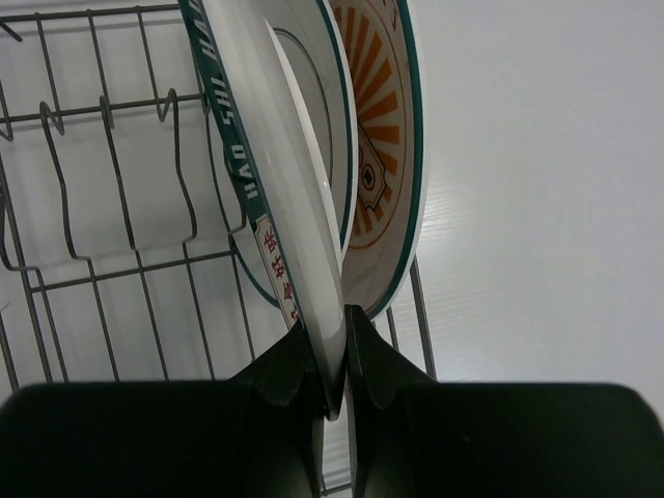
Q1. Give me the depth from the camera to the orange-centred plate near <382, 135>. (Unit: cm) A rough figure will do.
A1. approximately 18cm

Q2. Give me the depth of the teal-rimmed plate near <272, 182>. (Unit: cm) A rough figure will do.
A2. approximately 9cm

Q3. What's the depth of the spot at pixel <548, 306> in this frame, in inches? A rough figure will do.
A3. approximately 14in

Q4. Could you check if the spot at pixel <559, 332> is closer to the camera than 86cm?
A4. yes

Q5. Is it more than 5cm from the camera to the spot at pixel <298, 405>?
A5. yes

